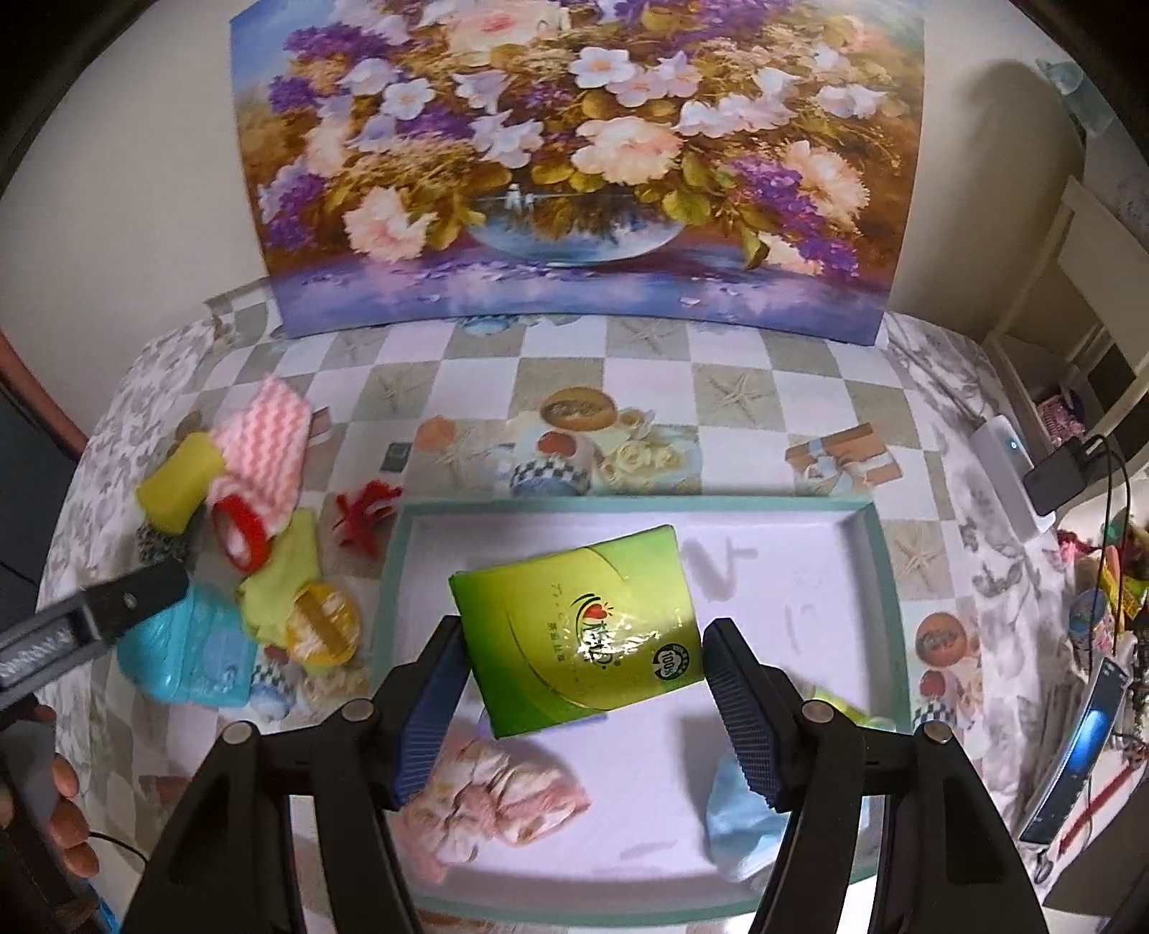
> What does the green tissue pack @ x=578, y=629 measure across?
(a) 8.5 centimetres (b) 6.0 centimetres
(b)
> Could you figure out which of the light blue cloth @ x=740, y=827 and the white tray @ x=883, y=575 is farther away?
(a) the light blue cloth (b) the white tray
(b)
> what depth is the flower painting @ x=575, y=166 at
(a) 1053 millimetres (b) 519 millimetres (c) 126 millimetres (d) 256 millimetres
(d)
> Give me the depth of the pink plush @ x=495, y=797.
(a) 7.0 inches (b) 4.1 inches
(a)
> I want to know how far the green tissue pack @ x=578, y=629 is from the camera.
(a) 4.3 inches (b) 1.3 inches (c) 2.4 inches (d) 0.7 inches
(a)
